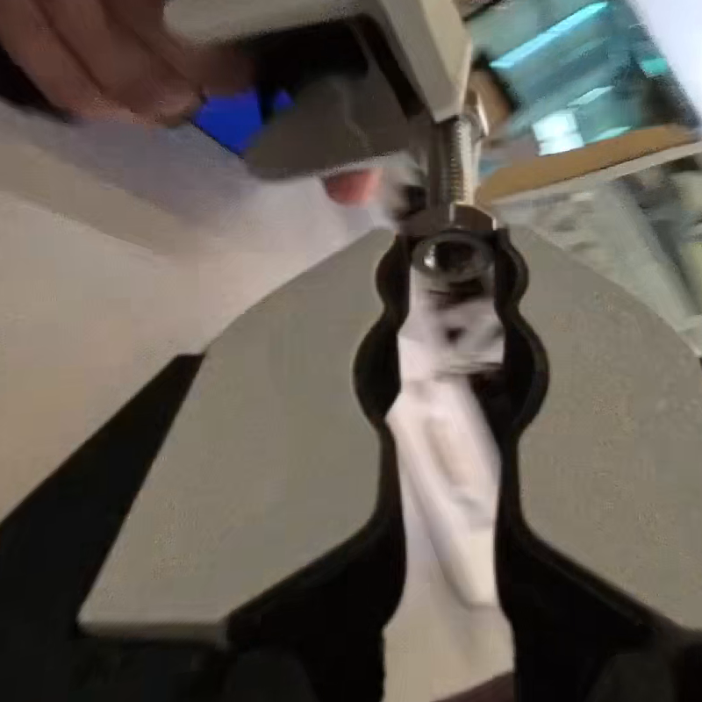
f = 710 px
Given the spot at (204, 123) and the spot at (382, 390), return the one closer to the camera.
spot at (382, 390)
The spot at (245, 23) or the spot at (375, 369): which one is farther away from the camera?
spot at (245, 23)
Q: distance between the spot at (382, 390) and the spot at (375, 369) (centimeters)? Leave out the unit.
0.9
